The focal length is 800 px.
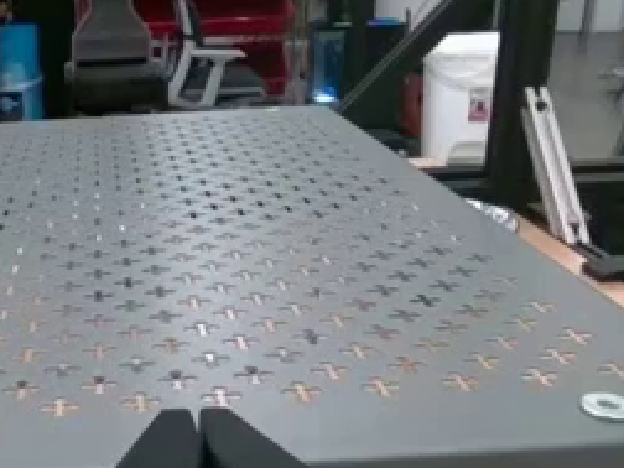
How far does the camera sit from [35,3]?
4639 mm

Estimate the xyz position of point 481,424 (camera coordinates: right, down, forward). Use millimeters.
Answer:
(30, 34, 151)

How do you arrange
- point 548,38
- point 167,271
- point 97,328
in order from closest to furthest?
point 97,328, point 167,271, point 548,38

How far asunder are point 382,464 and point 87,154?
0.239 m

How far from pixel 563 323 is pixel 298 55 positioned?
14.124 ft

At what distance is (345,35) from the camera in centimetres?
432.6

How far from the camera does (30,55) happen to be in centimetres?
451.5

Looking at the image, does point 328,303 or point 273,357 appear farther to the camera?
point 328,303

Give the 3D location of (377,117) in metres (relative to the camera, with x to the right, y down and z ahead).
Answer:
(0.058, -0.111, 0.824)

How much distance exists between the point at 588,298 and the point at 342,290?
0.057 metres

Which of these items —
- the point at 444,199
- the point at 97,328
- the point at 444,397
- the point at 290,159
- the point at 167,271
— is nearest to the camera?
the point at 444,397

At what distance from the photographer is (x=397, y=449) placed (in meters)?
0.141

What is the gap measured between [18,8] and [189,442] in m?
5.052

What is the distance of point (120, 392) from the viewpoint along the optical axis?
154 mm

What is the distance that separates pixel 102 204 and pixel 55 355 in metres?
0.109

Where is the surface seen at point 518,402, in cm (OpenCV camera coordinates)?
(3.7, 3.2, 15.9)

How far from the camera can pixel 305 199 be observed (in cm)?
28.0

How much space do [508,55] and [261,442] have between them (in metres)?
0.754

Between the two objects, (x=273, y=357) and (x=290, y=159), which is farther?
(x=290, y=159)

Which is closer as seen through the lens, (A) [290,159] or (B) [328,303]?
(B) [328,303]

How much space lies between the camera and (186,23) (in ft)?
13.957

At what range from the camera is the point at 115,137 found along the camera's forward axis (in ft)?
1.217

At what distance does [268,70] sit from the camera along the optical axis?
4725mm
